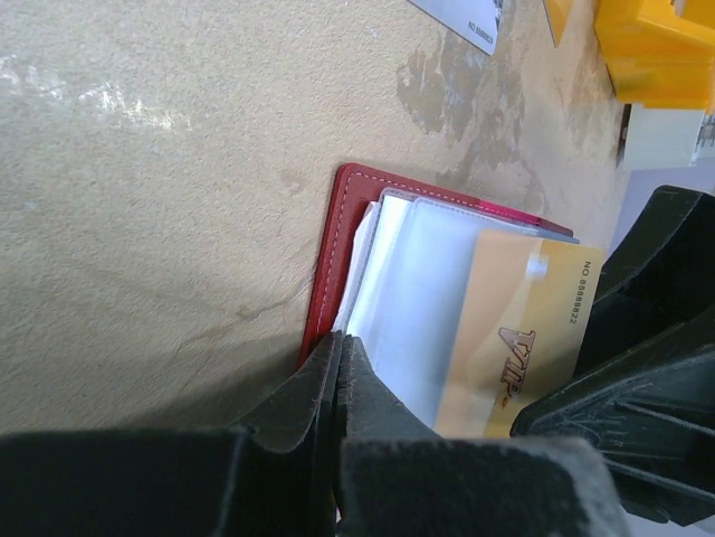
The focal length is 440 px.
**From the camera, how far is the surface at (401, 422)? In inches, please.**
About 3.0 in from the camera.

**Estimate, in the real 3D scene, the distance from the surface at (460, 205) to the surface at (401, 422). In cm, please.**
I get 10.7 cm.

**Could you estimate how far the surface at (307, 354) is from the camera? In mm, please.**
143 mm, roughly.

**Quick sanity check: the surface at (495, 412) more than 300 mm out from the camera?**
Nope.

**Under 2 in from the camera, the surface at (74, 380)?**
Nope.

